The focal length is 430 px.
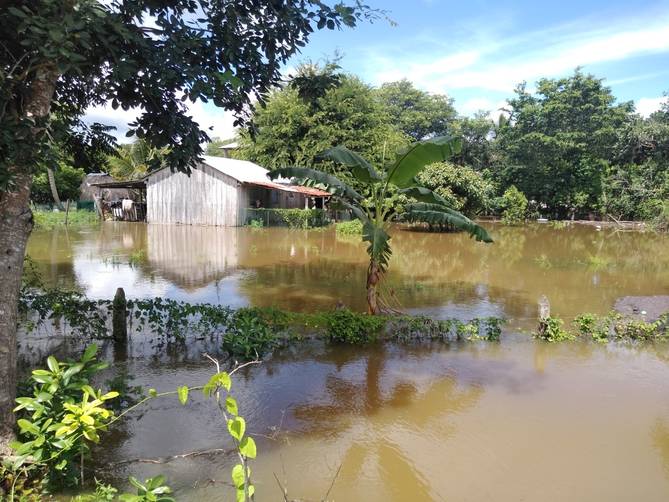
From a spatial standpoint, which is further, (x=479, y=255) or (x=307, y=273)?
(x=479, y=255)

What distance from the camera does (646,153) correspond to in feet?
113

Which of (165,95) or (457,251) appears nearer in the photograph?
(165,95)

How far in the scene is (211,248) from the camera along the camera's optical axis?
1830 cm

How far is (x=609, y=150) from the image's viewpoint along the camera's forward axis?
3441cm

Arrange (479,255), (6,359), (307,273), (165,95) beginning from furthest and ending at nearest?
(479,255), (307,273), (165,95), (6,359)

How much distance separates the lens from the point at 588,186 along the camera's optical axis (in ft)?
114

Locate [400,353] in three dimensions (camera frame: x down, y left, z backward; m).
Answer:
(1.74, -1.12, -7.28)

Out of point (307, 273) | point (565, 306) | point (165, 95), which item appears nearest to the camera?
point (165, 95)

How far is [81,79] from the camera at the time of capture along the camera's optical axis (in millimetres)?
5738

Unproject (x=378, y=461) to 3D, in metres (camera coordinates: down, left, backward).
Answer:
(2.16, -0.45, -4.39)

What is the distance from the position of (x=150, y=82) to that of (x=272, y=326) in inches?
159

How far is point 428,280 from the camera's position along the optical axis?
1340cm

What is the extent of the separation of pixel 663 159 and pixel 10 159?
40859 mm

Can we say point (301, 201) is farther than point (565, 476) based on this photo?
Yes

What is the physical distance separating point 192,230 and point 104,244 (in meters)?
7.09

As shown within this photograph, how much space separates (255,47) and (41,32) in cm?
234

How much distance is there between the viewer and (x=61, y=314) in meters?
6.39

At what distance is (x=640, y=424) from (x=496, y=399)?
1.65 metres

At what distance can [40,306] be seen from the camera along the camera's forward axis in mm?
7059

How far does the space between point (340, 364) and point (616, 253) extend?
58.8ft

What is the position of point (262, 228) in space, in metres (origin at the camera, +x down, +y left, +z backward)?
(-1.43, 4.53, -27.03)

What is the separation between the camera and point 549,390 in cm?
608
